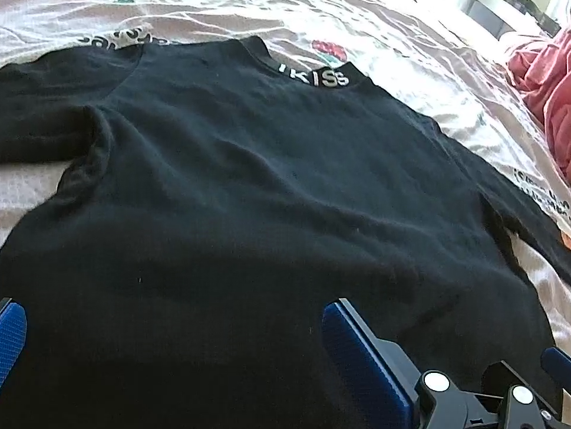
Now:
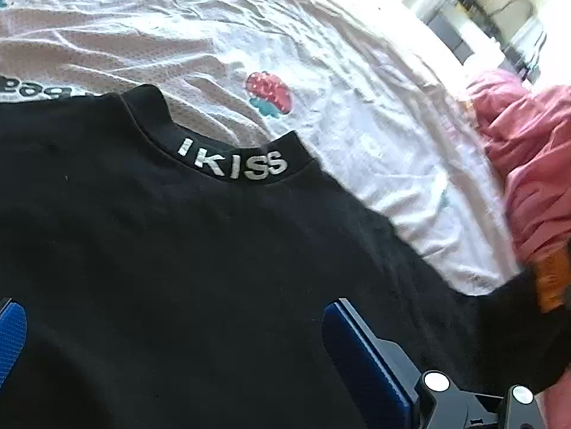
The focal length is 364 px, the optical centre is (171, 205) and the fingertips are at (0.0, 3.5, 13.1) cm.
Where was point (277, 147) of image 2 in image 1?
[340, 69]
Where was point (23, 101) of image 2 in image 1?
[178, 44]
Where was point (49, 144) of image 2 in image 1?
[202, 60]
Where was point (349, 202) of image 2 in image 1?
[398, 103]
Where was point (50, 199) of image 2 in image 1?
[211, 83]
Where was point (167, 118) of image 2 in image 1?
[267, 54]
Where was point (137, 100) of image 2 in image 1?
[248, 41]
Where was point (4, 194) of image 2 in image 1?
[183, 79]
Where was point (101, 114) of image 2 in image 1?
[229, 47]
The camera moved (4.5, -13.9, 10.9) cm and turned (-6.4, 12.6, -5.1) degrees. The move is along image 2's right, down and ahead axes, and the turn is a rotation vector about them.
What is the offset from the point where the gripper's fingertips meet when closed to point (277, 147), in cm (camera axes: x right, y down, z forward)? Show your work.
Same point in image 1: (340, 69)
Lens distortion: too large to triangulate
Estimated depth: about 28.0 cm
Right of the camera: about 8.6 cm
Down from the camera: about -4.6 cm
From the fingertips = (right, down, depth) - fingertips = (8.6, -4.6, 28.0) - (0.0, 3.5, 13.1) = (8.6, -8.1, 14.9) cm
Would the fingertips close on that exact spot? no
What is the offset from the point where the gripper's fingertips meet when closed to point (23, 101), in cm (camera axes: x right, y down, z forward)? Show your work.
Same point in image 1: (178, 44)
Lens distortion: too large to triangulate
Estimated depth: about 21.4 cm
Right of the camera: about -9.5 cm
Down from the camera: about -6.6 cm
From the fingertips = (right, down, depth) - fingertips = (-9.5, -6.6, 21.4) - (0.0, 3.5, 13.1) = (-9.5, -10.1, 8.3) cm
Would the fingertips close on that exact spot? no
